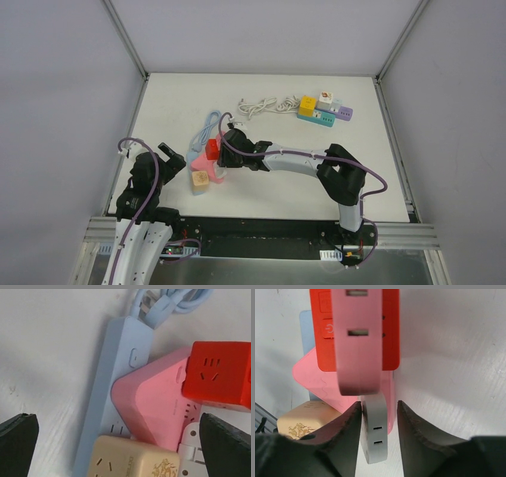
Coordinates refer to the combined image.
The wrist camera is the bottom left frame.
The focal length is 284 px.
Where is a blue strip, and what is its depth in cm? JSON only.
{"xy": [107, 389], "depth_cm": 26.9}
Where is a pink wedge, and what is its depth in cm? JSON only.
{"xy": [153, 403], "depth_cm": 26.0}
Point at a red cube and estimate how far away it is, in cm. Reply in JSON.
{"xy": [221, 372], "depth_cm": 26.4}
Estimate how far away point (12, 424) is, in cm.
12.4
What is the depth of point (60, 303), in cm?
28.8
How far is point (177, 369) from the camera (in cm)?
27.8
